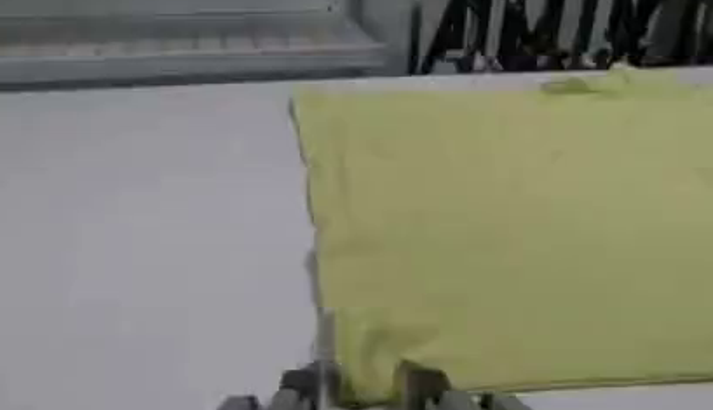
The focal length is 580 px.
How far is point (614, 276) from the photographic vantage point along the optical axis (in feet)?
1.014

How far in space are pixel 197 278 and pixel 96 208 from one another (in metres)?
0.113

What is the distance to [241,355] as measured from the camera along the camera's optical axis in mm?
246

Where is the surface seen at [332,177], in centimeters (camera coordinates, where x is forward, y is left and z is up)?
(41.4, 1.8, 1.9)

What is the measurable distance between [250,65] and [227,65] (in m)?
0.040

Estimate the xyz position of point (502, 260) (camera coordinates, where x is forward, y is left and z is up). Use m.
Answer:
(0.320, -0.080, -0.031)

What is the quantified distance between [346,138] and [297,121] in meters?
0.062

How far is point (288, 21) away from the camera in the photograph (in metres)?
1.305

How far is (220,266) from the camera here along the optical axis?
0.311 m

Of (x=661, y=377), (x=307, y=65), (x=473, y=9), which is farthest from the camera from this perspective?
(x=473, y=9)

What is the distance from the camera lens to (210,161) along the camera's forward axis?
44.1 centimetres

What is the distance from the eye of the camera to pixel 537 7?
1.307 metres

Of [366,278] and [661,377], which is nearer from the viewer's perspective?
[661,377]

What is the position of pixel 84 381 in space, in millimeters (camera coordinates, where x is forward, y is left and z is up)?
(228, 113, -73)

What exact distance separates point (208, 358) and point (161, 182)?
194mm

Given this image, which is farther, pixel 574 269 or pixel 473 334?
pixel 574 269

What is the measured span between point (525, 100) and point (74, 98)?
0.454m

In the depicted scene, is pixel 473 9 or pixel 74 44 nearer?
pixel 74 44

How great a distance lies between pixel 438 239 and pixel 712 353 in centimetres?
14.5

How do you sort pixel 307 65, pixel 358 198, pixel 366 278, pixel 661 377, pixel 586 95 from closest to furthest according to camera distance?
pixel 661 377
pixel 366 278
pixel 358 198
pixel 586 95
pixel 307 65

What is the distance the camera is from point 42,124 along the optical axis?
50.4cm

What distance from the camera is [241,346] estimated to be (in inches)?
9.92

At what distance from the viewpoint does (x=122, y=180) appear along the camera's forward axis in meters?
0.404
